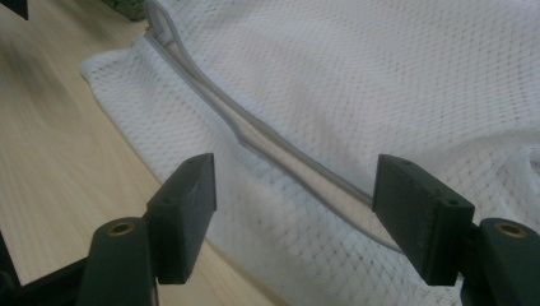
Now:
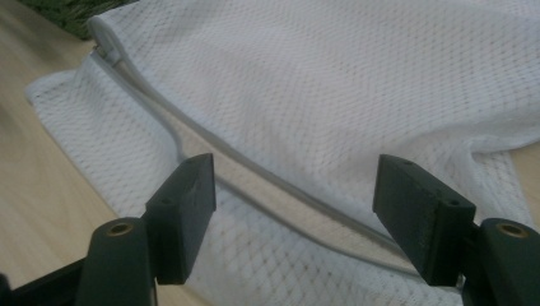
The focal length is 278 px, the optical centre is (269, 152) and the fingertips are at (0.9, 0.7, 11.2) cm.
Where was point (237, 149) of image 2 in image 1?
[286, 138]
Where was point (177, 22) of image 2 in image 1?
[226, 9]
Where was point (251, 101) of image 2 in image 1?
[301, 92]
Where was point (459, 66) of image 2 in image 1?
[516, 73]
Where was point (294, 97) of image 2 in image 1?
[344, 92]
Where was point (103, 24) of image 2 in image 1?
[160, 6]
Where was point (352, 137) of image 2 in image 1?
[403, 135]
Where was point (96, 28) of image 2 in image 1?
[150, 9]
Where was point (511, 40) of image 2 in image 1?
out of view
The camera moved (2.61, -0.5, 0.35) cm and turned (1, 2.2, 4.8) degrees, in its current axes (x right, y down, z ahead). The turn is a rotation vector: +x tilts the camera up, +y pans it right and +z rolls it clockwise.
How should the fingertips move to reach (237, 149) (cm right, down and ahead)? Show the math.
In image 1: (286, 138)
Lens distortion: small
With the camera's turn undone = (286, 138) rotated by (-1, -2.2, -4.8) degrees = (274, 142)
Parallax in x = 274 - 237 = 37 px
Pixels from centre = 274 - 269 = 5 px
Depth = (focal length · move right - pixels from centre · move ahead) / parallax = (278 · 2.61 - 5 · 0.35) / 37 = (725.58 - 1.75) / 37 = 723.83 / 37 = 19.6 cm
Right of the camera = (x - centre x) · depth / focal length = (237 - 269) · 19.6 / 278 = -2.3 cm
Down from the camera = (y - centre y) · depth / focal length = (149 - 152) · 19.6 / 278 = -0.2 cm
Offset = (right, down, depth) - fingertips = (-2.3, -0.2, 19.6) - (0.9, 0.7, 11.2) = (-3.2, -0.9, 8.4) cm
Between the fingers? no
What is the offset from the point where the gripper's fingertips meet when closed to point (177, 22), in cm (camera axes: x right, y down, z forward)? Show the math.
In image 1: (226, 9)
Lens distortion: small
With the camera's turn undone = (226, 9) rotated by (-1, -2.2, -4.8) degrees = (204, 19)
Parallax in x = 204 - 177 = 27 px
Pixels from centre = 204 - 269 = -65 px
Depth = (focal length · move right - pixels from centre · move ahead) / parallax = (278 · 2.61 - (-65) · 0.35) / 27 = (725.58 - (-22.75)) / 27 = 748.33 / 27 = 27.7 cm
Right of the camera ≈ -9.2 cm
Down from the camera ≈ -13.1 cm
Offset = (right, down, depth) - fingertips = (-9.2, -13.1, 27.7) - (0.9, 0.7, 11.2) = (-10.1, -13.8, 16.5) cm
Between the fingers? no
